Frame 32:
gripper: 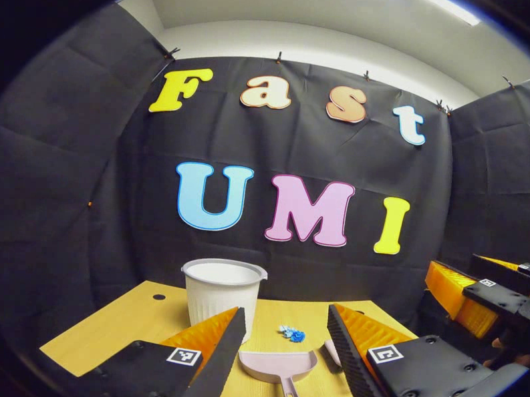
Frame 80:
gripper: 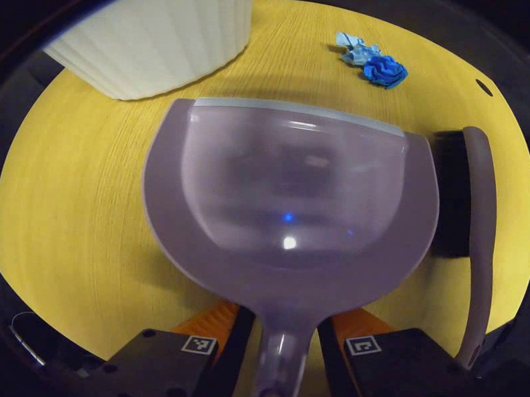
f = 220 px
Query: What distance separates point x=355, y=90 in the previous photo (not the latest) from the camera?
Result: About 87cm
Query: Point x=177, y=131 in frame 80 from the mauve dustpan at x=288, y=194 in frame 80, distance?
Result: About 10cm
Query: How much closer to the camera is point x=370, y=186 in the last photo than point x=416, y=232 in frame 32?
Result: 64cm
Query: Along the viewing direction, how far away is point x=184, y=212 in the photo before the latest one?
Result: About 82cm
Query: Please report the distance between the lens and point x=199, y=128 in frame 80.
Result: About 15cm
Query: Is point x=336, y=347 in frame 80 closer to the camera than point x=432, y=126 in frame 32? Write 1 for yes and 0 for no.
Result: 1
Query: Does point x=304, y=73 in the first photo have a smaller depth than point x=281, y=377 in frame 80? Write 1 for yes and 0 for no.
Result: 0
